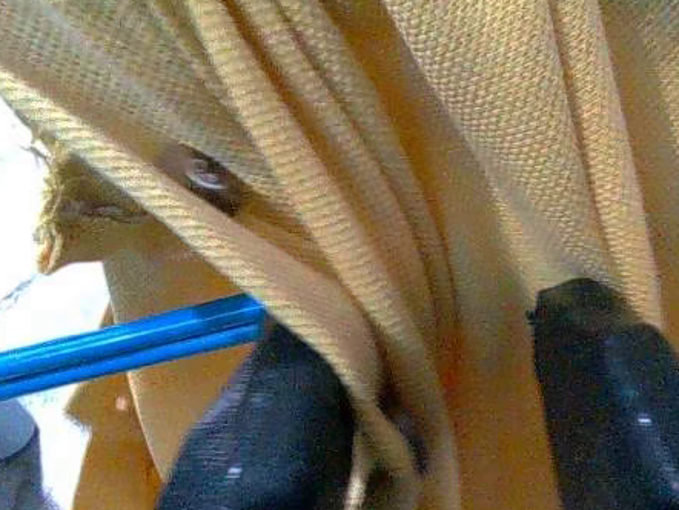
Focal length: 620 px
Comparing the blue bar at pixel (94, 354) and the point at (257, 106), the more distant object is the blue bar at pixel (94, 354).
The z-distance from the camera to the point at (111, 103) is 7.3 centimeters.
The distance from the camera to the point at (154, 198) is 7.0 centimeters.
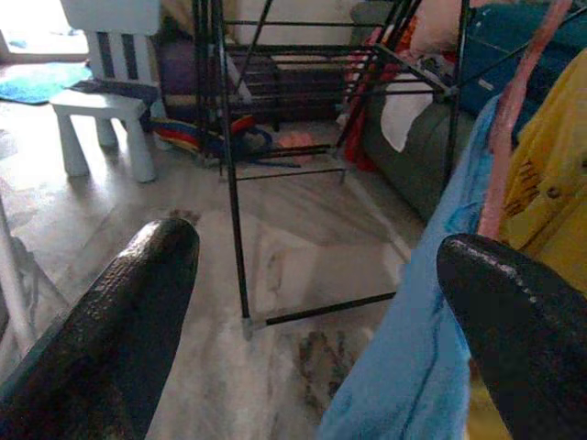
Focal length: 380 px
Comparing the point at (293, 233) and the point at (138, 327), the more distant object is the point at (293, 233).
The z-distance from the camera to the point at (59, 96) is 119.5 centimeters.
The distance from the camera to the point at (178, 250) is 8.7 centimeters.
